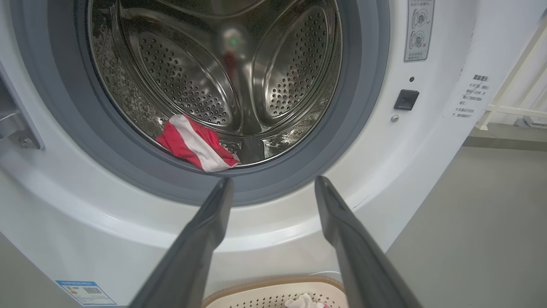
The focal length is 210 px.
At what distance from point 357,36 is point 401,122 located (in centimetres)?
11.7

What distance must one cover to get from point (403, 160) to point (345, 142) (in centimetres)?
8.3

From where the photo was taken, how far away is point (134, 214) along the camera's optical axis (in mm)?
281

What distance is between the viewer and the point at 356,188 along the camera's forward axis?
293 millimetres

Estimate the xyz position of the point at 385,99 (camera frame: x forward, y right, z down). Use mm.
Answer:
(225, 125, -54)

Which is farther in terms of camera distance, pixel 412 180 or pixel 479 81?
pixel 412 180

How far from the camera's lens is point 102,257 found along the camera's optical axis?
30.3cm

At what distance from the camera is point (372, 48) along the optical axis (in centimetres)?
19.1

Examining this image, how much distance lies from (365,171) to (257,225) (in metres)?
0.180

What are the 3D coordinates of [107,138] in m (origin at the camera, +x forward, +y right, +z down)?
(0.227, -0.186, -0.011)

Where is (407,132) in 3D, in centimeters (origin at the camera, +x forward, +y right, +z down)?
(24.8, 16.4, -2.0)

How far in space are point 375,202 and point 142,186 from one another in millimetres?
315

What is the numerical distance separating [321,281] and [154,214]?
31.1 cm

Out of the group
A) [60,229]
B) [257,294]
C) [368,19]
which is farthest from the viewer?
[257,294]

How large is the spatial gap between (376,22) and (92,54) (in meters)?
0.296

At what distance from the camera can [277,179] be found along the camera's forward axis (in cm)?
28.5

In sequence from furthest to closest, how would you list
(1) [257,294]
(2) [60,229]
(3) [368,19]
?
(1) [257,294] → (2) [60,229] → (3) [368,19]

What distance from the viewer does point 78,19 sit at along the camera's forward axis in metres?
0.183

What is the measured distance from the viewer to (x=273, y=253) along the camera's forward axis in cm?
33.9

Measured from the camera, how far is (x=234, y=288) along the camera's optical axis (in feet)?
1.150

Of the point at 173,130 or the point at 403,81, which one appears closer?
the point at 403,81

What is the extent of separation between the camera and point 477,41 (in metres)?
0.179

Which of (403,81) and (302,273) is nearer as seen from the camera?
(403,81)
